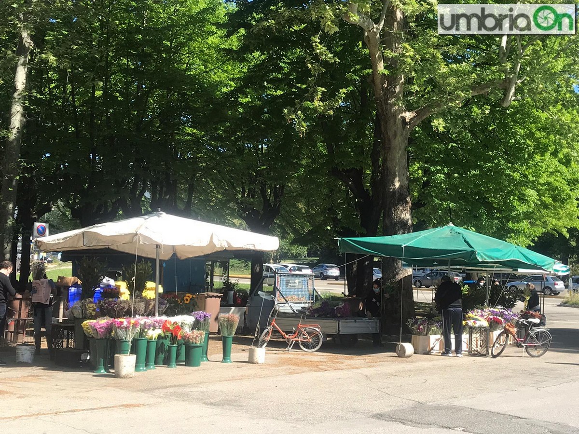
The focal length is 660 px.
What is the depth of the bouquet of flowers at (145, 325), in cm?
1123.4
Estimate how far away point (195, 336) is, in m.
11.828
